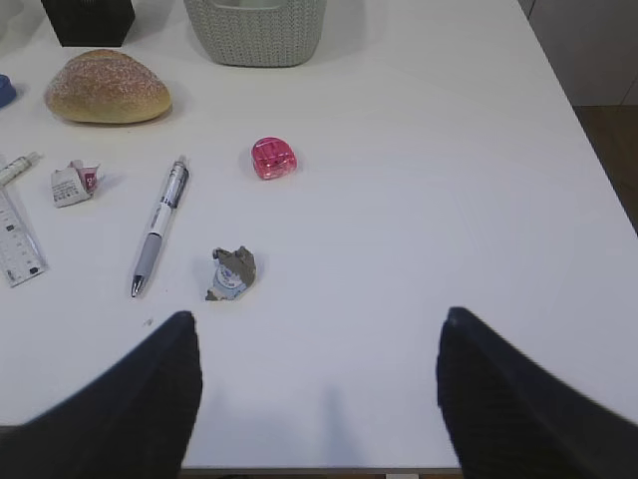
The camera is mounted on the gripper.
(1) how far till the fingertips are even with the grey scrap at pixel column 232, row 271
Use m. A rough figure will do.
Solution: Approx. 0.22 m
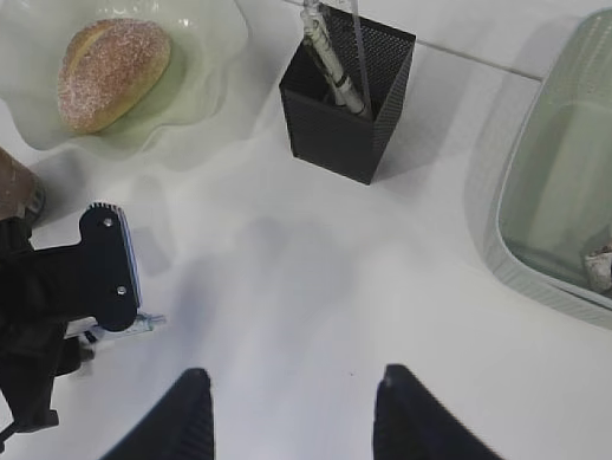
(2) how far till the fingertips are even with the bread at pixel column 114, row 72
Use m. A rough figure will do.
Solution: Approx. 0.39 m
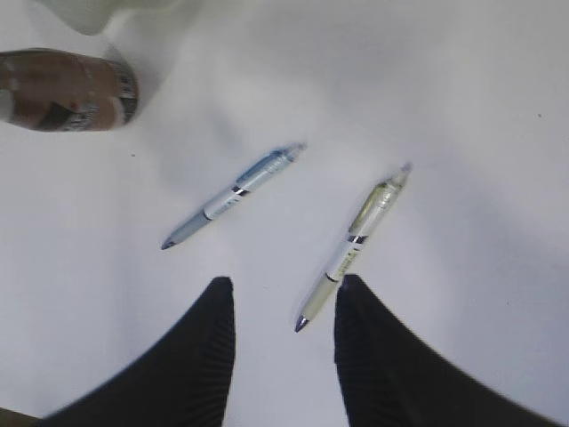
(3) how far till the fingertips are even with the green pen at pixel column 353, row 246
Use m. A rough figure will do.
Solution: Approx. 0.17 m
